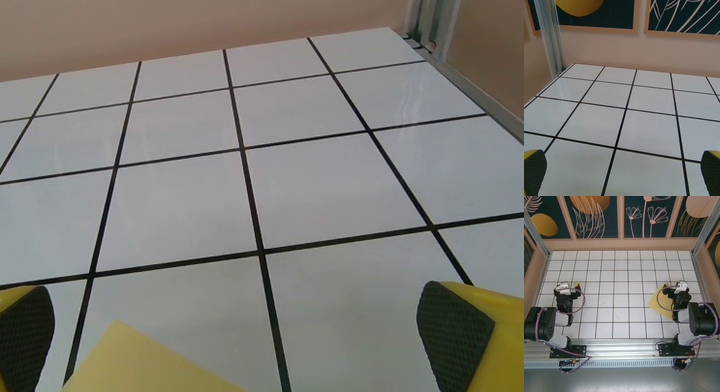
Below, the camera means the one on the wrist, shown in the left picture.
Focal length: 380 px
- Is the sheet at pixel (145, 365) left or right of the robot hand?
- left
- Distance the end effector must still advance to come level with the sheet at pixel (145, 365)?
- around 2.0 in
